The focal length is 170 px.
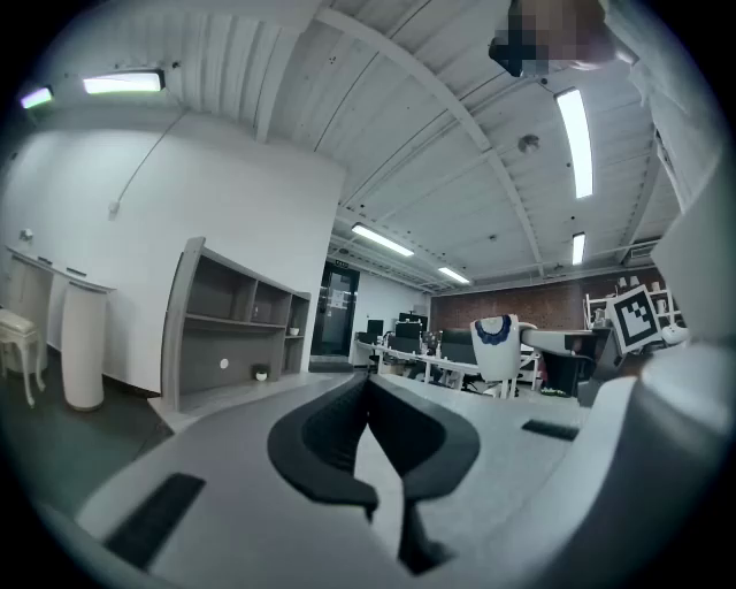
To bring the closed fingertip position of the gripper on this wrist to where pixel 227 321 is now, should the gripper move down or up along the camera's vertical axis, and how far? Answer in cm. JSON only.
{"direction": "down", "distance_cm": 7.7}

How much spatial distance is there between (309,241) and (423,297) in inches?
210.83

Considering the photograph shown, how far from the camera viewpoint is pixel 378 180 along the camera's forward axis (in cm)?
196.7

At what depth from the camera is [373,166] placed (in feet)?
5.784

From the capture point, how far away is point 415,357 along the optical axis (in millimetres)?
2578

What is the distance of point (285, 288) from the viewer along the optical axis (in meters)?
0.997

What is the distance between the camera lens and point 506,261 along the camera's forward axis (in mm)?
3405

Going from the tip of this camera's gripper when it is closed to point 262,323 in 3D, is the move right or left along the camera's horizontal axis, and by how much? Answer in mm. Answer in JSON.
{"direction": "left", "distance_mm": 529}

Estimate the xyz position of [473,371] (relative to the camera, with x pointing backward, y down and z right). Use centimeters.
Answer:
(-174.3, 96.0, 126.7)

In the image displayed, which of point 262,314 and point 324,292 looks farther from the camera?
point 324,292

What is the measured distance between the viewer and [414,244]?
3.434 meters

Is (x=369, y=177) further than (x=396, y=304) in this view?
No

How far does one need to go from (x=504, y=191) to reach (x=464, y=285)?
149.41 inches

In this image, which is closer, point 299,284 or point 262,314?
point 262,314

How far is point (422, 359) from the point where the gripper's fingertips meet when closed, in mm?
2690

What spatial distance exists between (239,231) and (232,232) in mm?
55

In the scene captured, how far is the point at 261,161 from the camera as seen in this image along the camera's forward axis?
126.1 centimetres

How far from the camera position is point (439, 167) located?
1629mm

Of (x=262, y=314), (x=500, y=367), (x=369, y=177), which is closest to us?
(x=500, y=367)

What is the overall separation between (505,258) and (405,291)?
314.8cm

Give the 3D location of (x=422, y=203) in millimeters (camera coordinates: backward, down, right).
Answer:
(-2249, -1232, 810)

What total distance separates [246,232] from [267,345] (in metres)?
0.888

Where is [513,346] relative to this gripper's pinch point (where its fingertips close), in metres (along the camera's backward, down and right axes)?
(-0.092, 0.031, 0.209)

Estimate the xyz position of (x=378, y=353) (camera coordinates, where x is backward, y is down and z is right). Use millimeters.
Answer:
(-4163, 1602, 333)

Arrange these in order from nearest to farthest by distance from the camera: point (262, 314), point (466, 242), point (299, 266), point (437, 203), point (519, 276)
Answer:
point (262, 314), point (299, 266), point (437, 203), point (466, 242), point (519, 276)

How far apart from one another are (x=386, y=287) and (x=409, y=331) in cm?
252.5

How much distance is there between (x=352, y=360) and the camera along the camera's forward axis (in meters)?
4.318
